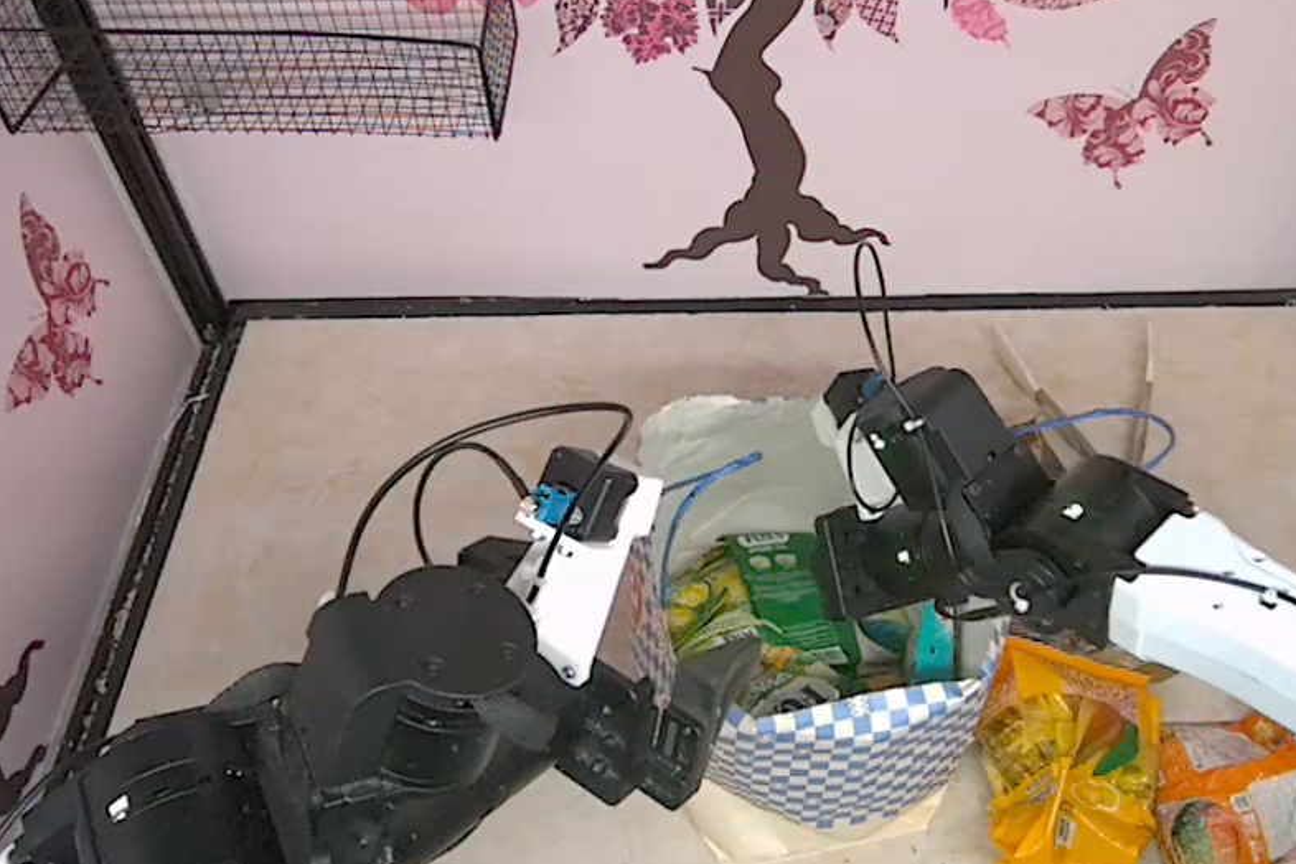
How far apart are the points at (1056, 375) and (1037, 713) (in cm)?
41.2
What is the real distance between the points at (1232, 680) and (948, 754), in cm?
28.7
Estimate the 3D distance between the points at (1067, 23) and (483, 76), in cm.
52.1
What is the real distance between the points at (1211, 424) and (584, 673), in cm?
83.7
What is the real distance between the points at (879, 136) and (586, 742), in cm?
78.2
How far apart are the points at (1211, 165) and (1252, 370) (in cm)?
20.6
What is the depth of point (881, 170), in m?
1.178
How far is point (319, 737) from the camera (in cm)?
39.3
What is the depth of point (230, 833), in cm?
39.5
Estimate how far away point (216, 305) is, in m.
1.239
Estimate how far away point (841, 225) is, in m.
1.228
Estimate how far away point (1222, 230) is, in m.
1.232
